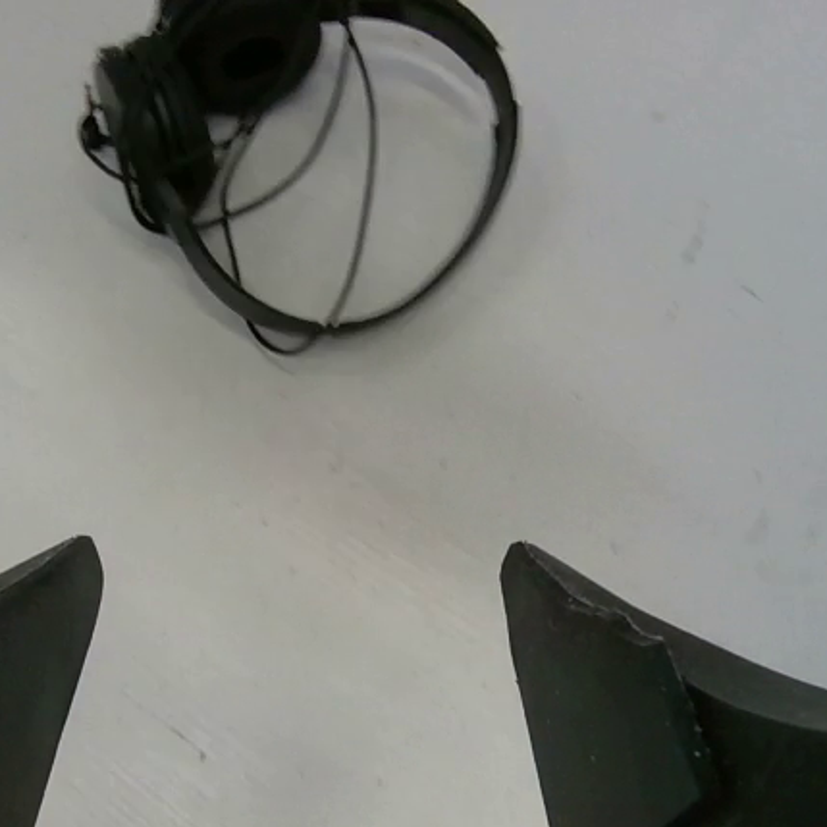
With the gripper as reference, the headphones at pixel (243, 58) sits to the left.
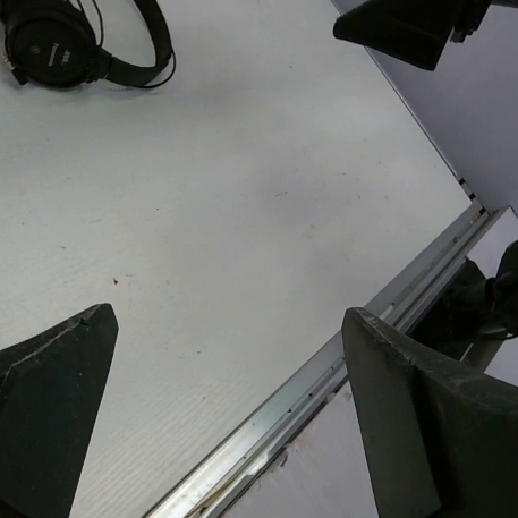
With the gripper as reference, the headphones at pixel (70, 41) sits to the left.
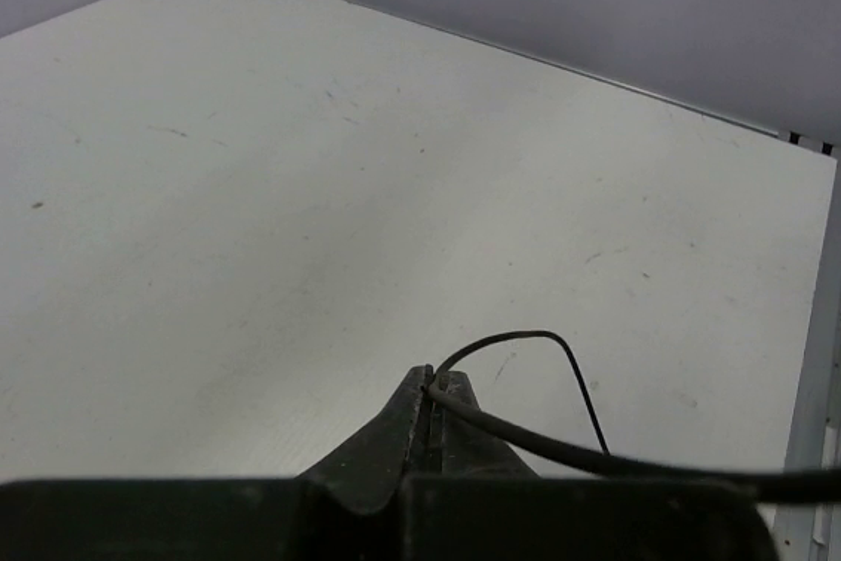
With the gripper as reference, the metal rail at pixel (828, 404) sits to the right.
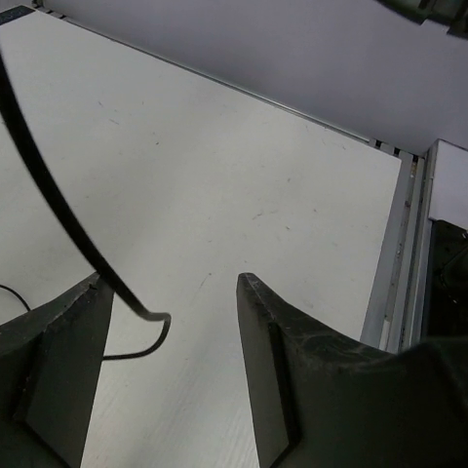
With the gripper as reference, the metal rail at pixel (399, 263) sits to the right.
